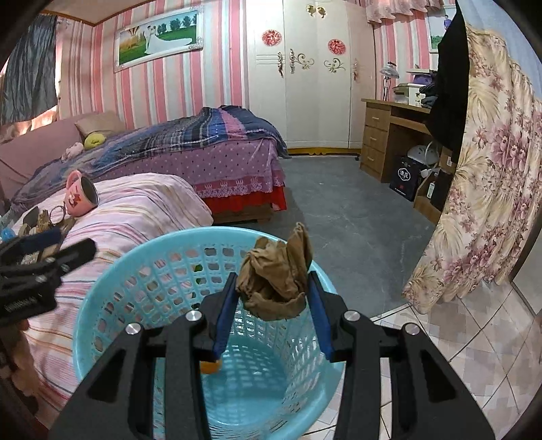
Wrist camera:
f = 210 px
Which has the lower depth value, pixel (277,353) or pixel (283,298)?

pixel (283,298)

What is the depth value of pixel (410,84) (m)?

1.275

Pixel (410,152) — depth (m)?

1.437

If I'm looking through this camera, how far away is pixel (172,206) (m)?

0.438

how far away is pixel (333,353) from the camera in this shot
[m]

0.063

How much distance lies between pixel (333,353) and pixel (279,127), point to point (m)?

2.353

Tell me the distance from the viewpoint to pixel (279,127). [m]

2.144

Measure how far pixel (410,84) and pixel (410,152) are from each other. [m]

0.690

